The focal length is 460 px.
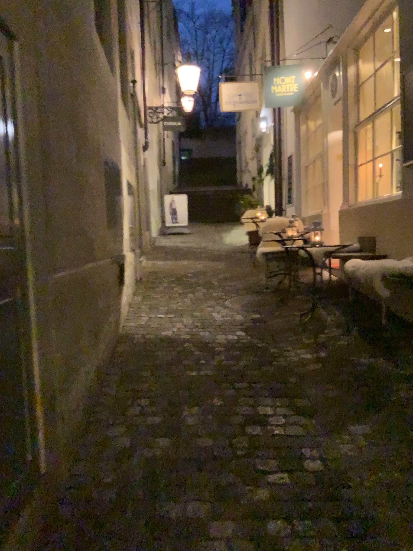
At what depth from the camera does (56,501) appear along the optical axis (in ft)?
5.81

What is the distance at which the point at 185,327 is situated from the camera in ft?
13.7

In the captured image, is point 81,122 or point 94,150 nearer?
point 81,122

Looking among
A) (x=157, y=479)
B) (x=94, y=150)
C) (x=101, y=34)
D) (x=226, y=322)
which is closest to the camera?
(x=157, y=479)

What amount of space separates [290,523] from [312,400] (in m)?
1.08

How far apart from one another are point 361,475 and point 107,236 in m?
2.32

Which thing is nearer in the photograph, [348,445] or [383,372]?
[348,445]

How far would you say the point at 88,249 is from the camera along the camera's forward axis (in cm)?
269

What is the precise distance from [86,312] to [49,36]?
1.34 meters

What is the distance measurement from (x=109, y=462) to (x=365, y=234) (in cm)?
384

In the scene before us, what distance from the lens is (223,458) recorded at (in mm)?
2129

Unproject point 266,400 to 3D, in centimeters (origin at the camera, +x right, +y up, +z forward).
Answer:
(36, -78, 273)

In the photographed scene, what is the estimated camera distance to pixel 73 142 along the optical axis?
7.89 ft

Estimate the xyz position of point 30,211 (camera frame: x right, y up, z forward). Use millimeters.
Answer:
(-612, 204, 1609)

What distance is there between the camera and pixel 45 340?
1.76 metres

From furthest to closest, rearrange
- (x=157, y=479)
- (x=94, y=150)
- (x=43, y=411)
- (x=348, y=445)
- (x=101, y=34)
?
(x=101, y=34) > (x=94, y=150) > (x=348, y=445) > (x=157, y=479) > (x=43, y=411)

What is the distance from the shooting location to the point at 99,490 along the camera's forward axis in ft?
6.20

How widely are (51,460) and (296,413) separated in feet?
4.52

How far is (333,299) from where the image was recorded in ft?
15.8

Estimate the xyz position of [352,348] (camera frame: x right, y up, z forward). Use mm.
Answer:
(1121, -603, 3512)

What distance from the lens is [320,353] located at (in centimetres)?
348

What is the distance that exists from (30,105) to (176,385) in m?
1.89
